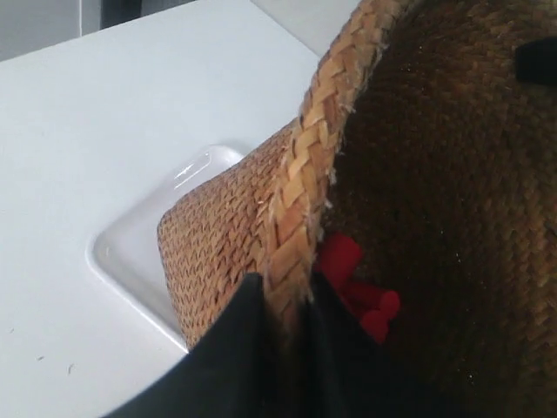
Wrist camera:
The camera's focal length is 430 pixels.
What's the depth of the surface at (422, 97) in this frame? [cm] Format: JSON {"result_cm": 20.5}
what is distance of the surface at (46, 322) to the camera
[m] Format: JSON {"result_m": 0.333}
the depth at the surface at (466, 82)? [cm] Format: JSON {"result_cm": 19.6}
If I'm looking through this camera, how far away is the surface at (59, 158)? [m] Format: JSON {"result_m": 0.422}
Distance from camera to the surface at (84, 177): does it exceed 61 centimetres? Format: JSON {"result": false}
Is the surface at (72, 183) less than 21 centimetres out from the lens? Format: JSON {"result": false}
